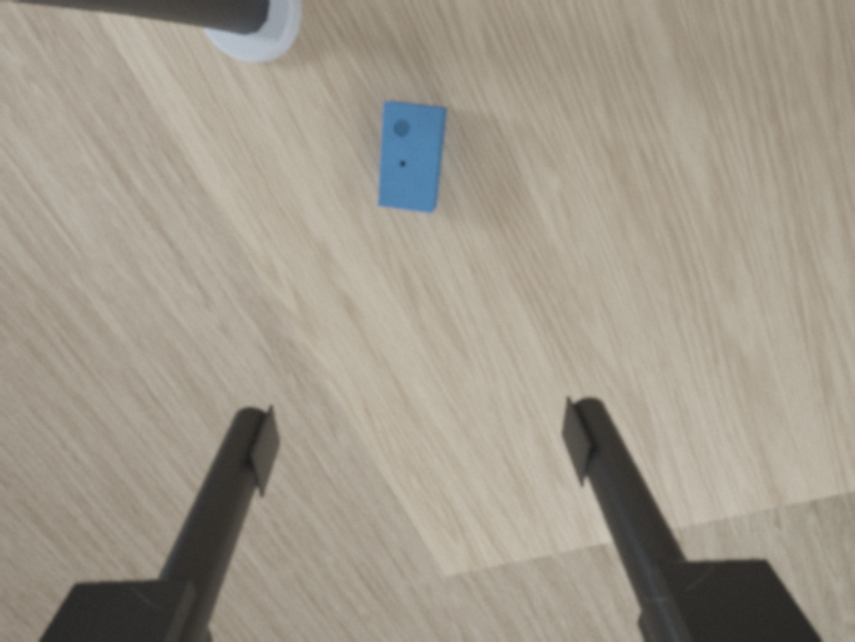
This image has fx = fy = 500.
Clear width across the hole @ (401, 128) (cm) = 1.4
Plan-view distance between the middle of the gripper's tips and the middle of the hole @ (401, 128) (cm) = 9.4
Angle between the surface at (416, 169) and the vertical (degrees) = 90
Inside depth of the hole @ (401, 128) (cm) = 0.6
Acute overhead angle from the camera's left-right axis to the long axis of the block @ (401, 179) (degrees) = 84
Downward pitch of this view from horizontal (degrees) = 64
